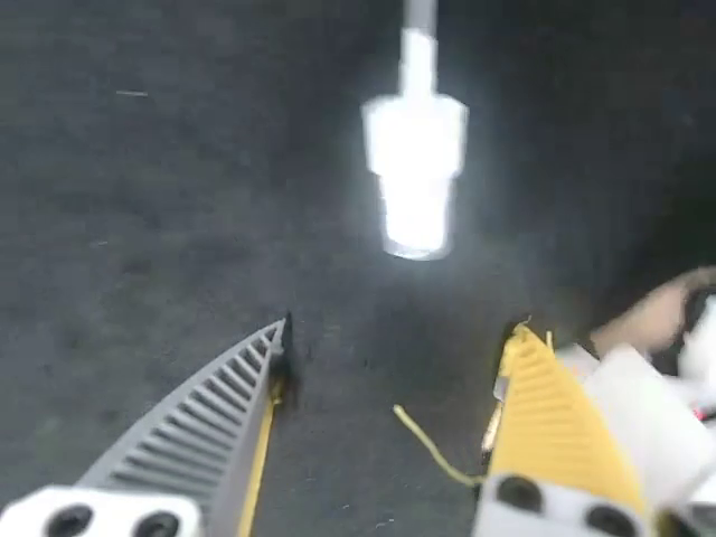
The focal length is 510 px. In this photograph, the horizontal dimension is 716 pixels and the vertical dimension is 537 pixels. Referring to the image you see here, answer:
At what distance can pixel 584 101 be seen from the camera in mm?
143

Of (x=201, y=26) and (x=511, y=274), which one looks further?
(x=511, y=274)

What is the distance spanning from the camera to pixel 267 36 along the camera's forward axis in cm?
13.2

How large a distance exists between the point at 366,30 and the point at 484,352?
4.32 inches

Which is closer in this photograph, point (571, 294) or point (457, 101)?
point (457, 101)

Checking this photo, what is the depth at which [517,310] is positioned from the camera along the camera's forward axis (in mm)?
169

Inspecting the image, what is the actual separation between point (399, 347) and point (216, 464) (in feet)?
0.317

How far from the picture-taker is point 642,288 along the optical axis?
16.8 cm

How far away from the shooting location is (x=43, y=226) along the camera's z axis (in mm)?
151

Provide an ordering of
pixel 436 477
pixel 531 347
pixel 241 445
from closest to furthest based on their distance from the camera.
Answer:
pixel 241 445
pixel 531 347
pixel 436 477

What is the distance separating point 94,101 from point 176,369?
8.8cm

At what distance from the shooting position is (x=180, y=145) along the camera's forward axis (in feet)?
0.471

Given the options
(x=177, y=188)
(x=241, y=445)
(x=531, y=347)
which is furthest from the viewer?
(x=177, y=188)

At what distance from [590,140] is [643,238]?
0.039m

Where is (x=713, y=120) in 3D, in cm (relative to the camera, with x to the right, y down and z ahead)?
(10.6, -4.1, 14.7)

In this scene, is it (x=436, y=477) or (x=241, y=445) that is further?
(x=436, y=477)

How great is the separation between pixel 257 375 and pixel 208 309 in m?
0.060

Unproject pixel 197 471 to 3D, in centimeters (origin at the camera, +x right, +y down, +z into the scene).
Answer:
(-2.4, 3.4, 8.4)

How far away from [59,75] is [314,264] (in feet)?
0.283

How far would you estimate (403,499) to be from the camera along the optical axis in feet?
0.665

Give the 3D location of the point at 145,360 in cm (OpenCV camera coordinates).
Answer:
(-6.7, 3.3, 17.2)

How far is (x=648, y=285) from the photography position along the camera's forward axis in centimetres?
16.7

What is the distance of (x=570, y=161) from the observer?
0.149 metres
